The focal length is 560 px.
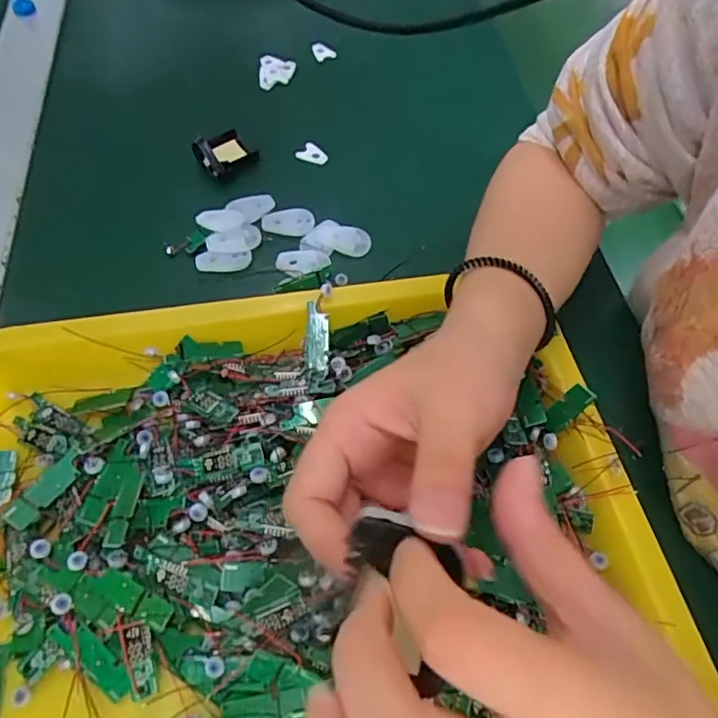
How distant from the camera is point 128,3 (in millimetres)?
573

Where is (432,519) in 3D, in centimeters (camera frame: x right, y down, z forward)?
(2.1, 4.6, 15.9)

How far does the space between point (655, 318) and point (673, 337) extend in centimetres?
2.2

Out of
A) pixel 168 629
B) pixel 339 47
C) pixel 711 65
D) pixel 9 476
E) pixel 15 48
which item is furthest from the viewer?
pixel 15 48

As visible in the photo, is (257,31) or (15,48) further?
(257,31)

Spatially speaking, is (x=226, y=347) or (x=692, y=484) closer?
(x=692, y=484)

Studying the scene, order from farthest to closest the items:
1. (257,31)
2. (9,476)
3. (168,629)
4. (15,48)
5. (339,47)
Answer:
(257,31) > (15,48) > (339,47) > (9,476) > (168,629)

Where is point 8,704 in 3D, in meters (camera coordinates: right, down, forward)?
(-0.147, 0.145, 0.235)

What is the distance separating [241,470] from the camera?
27.2 centimetres

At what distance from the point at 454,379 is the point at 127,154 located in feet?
2.058

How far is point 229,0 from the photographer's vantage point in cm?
59.2

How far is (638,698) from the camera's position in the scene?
129mm

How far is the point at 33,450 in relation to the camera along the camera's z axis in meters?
0.289

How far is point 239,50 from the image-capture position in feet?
2.213

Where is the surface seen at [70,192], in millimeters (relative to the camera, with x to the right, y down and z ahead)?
(-355, -205, 689)

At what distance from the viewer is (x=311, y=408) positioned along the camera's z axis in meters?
0.284

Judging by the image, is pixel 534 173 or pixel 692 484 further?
pixel 534 173

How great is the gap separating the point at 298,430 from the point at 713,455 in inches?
7.27

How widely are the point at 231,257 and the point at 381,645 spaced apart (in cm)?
28.9

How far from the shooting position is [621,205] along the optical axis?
31.2cm

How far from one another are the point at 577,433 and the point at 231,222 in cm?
25.3

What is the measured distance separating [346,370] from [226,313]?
3.09 inches

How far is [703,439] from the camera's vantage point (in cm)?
24.1
